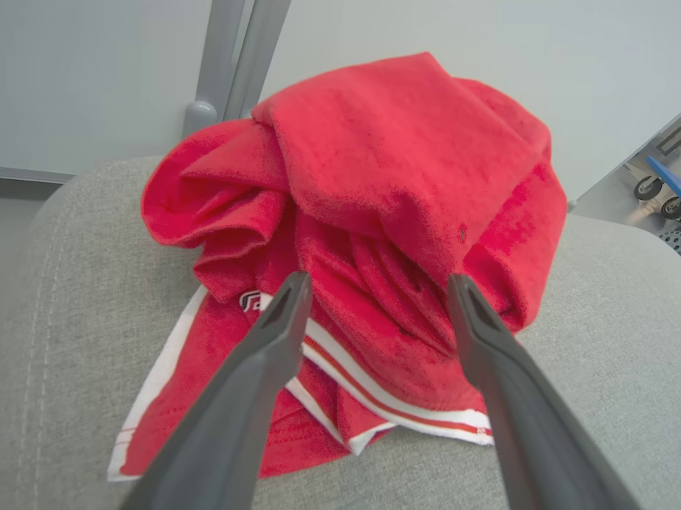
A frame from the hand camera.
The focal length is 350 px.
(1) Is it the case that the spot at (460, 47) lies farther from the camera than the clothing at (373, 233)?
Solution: Yes
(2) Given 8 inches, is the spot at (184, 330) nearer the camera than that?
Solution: Yes
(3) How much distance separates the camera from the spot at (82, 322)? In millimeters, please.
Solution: 140
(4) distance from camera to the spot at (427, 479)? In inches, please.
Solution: 4.8
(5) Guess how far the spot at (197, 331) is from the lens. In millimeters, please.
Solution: 138
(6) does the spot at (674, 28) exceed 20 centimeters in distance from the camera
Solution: Yes
